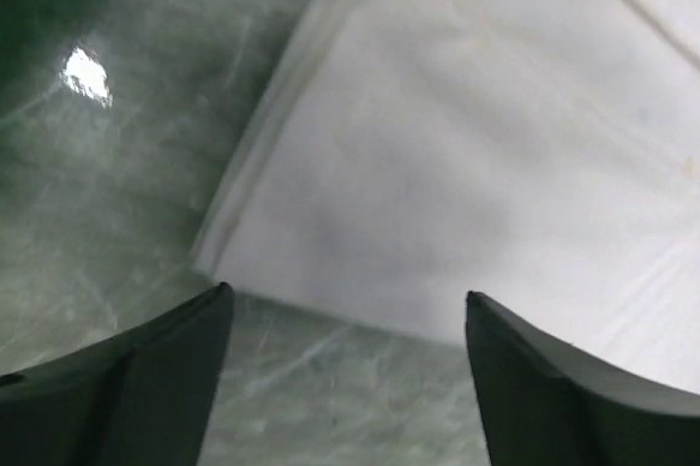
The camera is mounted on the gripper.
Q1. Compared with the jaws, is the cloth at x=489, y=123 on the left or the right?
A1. right

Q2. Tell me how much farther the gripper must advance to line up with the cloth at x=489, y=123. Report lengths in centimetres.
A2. 5.8

